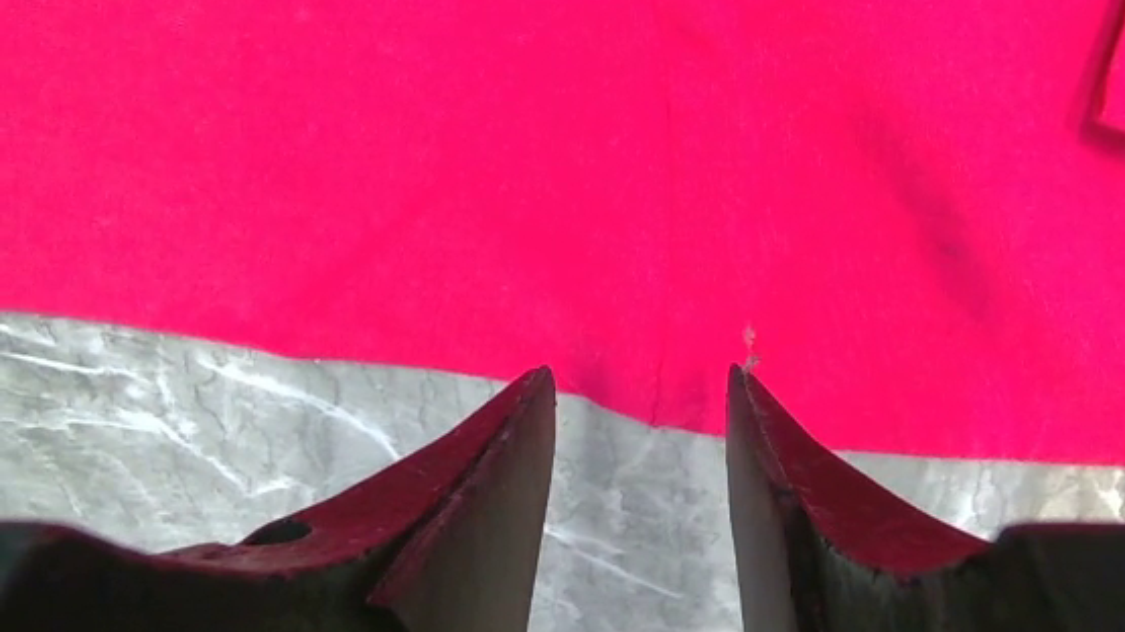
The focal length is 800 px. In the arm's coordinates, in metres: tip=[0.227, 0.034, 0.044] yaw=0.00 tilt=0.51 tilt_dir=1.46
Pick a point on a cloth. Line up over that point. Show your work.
Cloth: at (898, 108)
Where the gripper would land: (632, 315)
Gap right in the picture ≈ 0.056 m
Gap up in the picture ≈ 0.047 m
Picture right, in the arm's axes = (cos(yaw), sin(yaw)) = (cos(0.00), sin(0.00)) = (1.000, 0.000)
Picture up, in the arm's axes = (-sin(yaw), cos(yaw)) = (0.000, 1.000)
Move = gap right × picture right + gap up × picture up = 0.056 × (1.000, 0.000) + 0.047 × (0.000, 1.000) = (0.056, 0.047) m
Target = tip + move = (0.227, 0.034) + (0.056, 0.047) = (0.283, 0.081) m
Length of the move = √(0.056² + 0.047²) = 0.073 m
Lined up before the move (within 0.02 m)? 0.073 ≥ 0.02, so no
